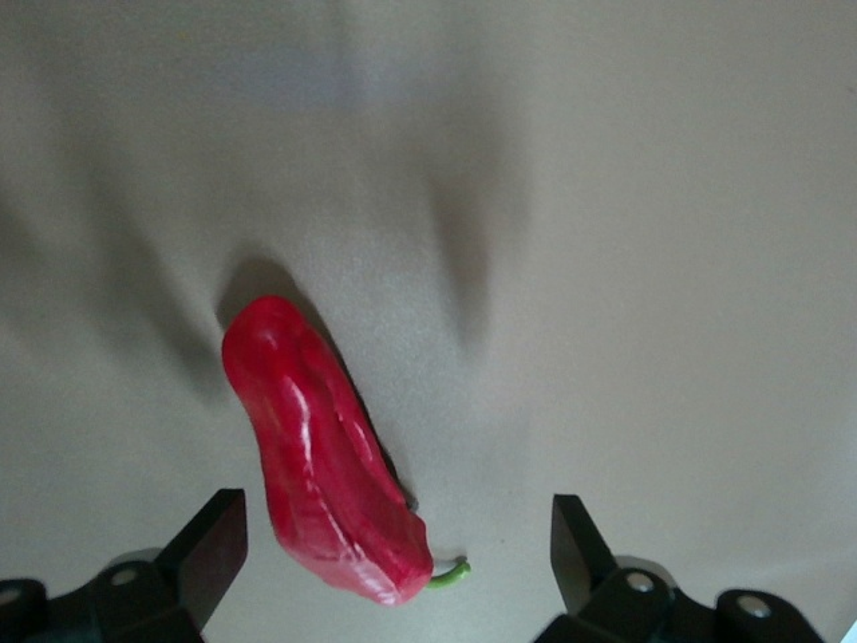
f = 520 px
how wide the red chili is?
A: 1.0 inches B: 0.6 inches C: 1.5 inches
C
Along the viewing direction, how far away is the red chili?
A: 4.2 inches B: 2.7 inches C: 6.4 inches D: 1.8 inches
C
